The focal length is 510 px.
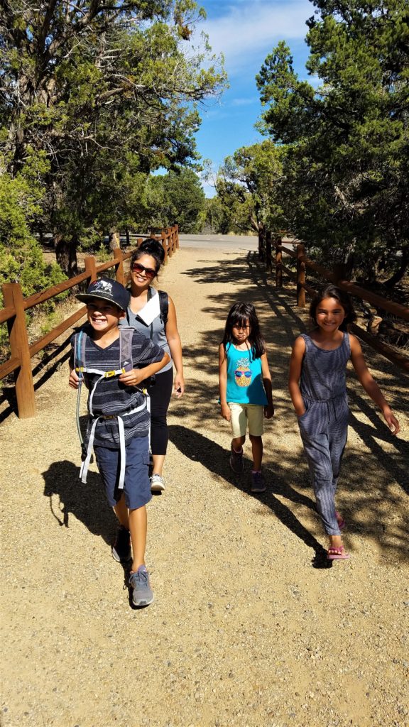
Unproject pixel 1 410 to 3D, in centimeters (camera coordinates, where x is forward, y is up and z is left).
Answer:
(527, -49, 210)

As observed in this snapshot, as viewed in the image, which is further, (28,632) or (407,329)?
(407,329)

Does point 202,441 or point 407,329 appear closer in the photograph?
point 202,441

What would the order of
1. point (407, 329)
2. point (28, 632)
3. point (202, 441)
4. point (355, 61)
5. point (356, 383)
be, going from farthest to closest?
point (407, 329) > point (355, 61) > point (356, 383) > point (202, 441) > point (28, 632)

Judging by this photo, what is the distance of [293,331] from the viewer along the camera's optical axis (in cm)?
819

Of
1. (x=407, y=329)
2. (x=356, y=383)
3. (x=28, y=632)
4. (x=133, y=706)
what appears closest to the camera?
(x=133, y=706)

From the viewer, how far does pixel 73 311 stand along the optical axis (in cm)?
955

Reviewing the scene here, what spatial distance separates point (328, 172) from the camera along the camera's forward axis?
9781 millimetres

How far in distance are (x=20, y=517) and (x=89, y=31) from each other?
1094 centimetres

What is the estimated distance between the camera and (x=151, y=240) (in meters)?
3.33

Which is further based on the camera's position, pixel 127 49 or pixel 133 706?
pixel 127 49

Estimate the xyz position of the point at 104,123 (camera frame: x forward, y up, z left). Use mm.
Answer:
(11227, 5303, 2201)

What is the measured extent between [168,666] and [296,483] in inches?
71.0

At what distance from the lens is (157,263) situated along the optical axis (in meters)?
3.27

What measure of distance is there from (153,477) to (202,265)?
48.6ft

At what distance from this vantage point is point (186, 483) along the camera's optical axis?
387cm

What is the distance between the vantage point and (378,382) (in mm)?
5754

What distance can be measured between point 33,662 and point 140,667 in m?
0.50

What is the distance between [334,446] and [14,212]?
5.36 metres

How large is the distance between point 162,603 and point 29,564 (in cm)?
87

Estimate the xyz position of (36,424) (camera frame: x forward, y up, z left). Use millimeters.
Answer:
(4906, -592, 1619)

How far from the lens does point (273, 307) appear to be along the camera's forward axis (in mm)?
9992

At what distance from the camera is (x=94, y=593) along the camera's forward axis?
108 inches
